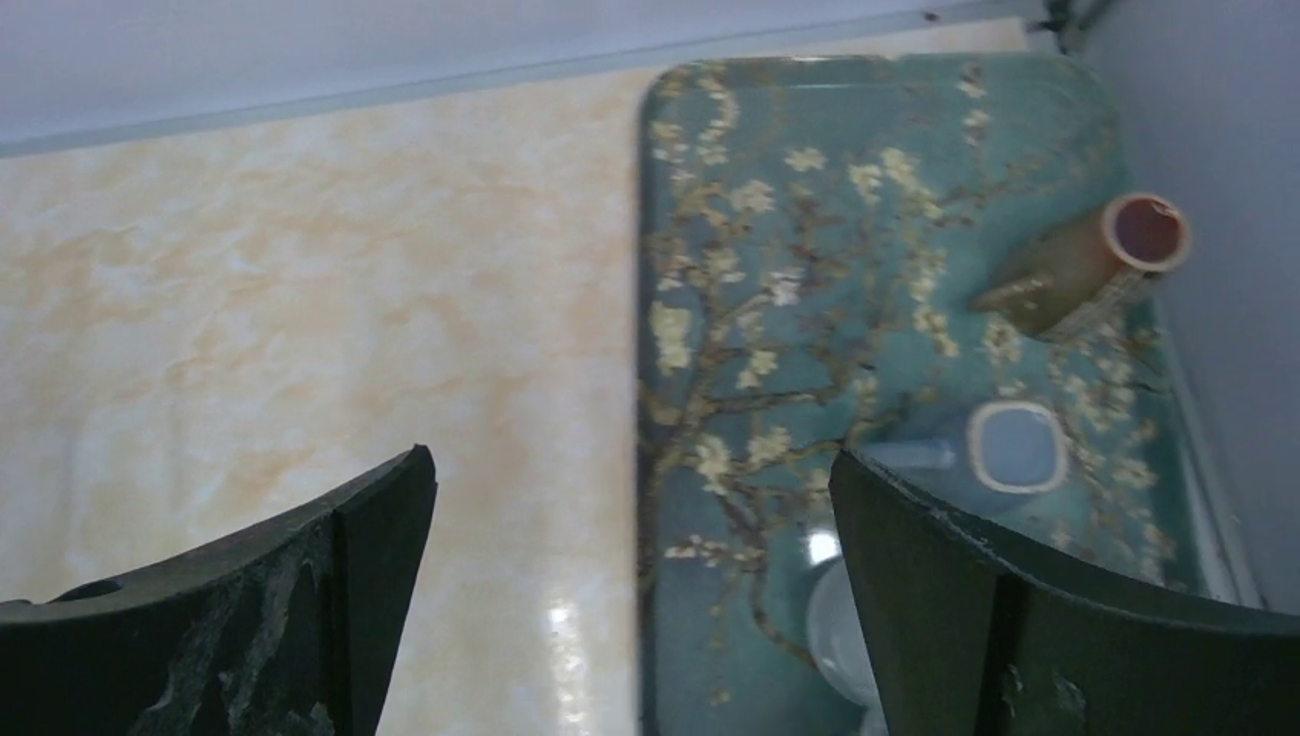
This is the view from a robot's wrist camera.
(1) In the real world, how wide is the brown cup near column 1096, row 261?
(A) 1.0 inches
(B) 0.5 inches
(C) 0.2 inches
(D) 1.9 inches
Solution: D
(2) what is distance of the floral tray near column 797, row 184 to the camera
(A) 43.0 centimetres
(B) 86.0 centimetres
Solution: A
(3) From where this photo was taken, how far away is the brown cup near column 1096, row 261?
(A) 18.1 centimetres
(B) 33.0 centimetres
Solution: B
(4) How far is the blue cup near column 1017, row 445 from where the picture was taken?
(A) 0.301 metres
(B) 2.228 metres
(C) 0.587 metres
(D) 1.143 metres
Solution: A
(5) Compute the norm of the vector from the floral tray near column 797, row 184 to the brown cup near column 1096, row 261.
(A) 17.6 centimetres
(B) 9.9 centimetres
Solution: A
